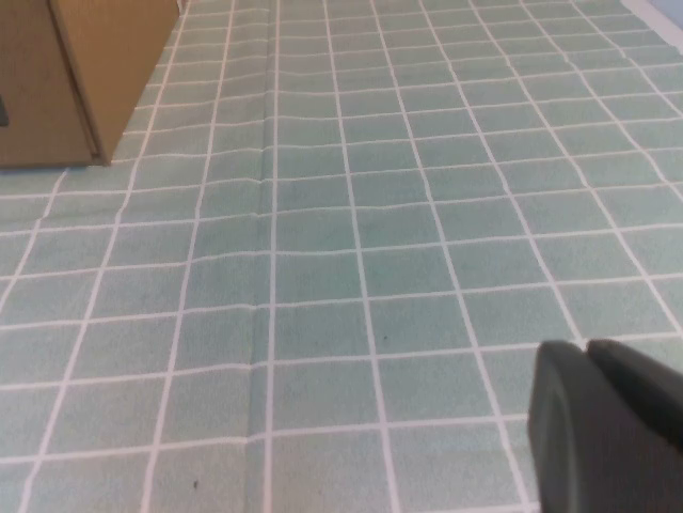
Measured from the camera, the spot at pixel [645, 494] is 6.7 cm away.
Comparing the spot at pixel [221, 110] and the spot at pixel [73, 232], the smaller distance from the camera belongs to the spot at pixel [73, 232].
The depth of the spot at pixel [447, 222] is 37.2 cm.
